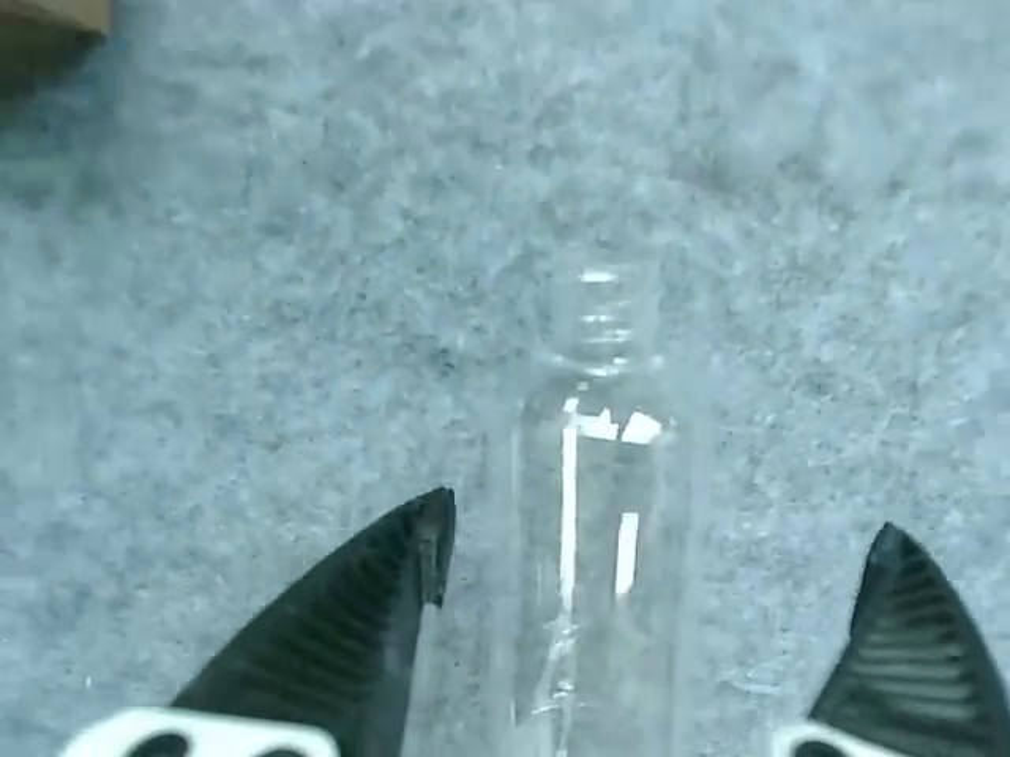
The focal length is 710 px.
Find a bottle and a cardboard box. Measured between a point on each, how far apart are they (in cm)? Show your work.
Bottle: at (597, 477), depth ≈ 15.5 cm
Cardboard box: at (48, 35), depth ≈ 12.6 cm
Gap in the image plane ≈ 13.0 cm
Depth gap = 15.5 - 12.6 = 2.9 cm
Distance = sqrt(gap in the image plane^2 + depth gap^2) = sqrt(13.0^2 + 2.9^2) = 13.3 cm
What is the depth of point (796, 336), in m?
0.15
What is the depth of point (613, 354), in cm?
14.7
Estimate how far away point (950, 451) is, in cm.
15.7
